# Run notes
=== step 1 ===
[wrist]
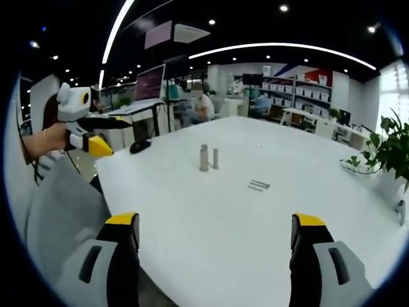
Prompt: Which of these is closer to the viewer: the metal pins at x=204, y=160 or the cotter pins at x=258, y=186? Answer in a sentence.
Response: Of the metal pins at x=204, y=160 and the cotter pins at x=258, y=186, the camera is closer to the cotter pins.

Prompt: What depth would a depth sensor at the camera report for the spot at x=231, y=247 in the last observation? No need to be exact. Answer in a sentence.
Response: The z-distance from the camera to the spot at x=231, y=247 in the last observation is 0.19 m.

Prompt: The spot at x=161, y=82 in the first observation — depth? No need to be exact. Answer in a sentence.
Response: The spot at x=161, y=82 in the first observation is at a depth of 0.68 m.

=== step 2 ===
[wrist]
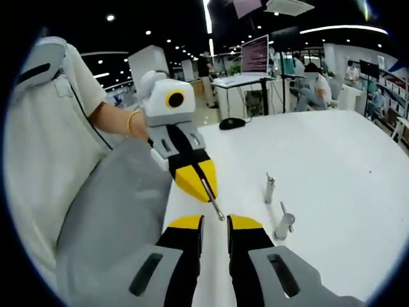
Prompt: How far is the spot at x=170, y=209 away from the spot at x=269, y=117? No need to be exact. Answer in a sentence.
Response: The estimated distance from the spot at x=269, y=117 to the spot at x=170, y=209 is 0.55 m.

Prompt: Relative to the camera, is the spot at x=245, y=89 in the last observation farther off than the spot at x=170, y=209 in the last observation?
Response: yes

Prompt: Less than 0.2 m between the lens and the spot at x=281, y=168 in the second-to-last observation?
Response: no

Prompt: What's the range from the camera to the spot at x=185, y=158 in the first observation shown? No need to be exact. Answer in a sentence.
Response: The spot at x=185, y=158 in the first observation shown lies at roughly 0.47 m from the camera.

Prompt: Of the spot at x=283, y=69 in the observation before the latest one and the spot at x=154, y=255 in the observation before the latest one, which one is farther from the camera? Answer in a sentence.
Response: Between the spot at x=154, y=255 in the observation before the latest one and the spot at x=283, y=69 in the observation before the latest one, the one lying at greater depth is the spot at x=283, y=69 in the observation before the latest one.

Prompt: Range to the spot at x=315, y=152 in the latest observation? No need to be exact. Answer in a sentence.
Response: Measured from the camera, the spot at x=315, y=152 in the latest observation is 0.32 m away.

